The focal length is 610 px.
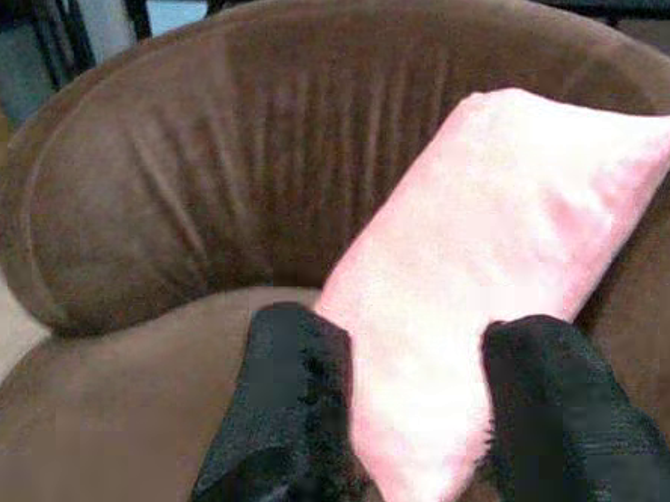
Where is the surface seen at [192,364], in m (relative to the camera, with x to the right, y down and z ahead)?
(-0.166, 0.134, 0.722)

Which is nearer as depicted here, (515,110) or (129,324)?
(515,110)

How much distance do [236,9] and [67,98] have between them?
250 millimetres

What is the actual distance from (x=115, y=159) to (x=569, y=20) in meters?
0.556

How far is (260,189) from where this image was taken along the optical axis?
0.818 meters

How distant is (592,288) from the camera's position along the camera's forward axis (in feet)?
1.612

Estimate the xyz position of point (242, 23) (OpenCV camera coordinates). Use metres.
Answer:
(-0.120, -0.297, 0.825)

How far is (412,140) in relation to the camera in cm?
73.4

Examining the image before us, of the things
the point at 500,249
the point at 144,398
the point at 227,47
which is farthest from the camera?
the point at 227,47

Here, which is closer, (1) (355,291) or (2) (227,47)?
(1) (355,291)

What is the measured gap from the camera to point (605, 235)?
472mm

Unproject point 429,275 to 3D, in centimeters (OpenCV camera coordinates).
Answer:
(8.4, 2.2, 53.7)

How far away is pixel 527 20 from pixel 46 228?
1.988 feet

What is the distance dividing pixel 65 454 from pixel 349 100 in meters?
0.508

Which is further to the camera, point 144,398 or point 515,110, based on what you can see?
point 144,398

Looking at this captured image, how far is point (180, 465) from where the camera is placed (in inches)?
23.22

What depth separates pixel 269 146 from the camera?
2.638 ft

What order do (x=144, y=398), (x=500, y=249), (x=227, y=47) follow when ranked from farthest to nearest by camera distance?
1. (x=227, y=47)
2. (x=144, y=398)
3. (x=500, y=249)

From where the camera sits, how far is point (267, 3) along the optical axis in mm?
844

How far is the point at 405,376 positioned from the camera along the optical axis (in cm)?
51.3

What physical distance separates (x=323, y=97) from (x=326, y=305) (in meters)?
0.296

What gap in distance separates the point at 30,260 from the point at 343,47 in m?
0.456

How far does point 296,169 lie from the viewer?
79.9 cm
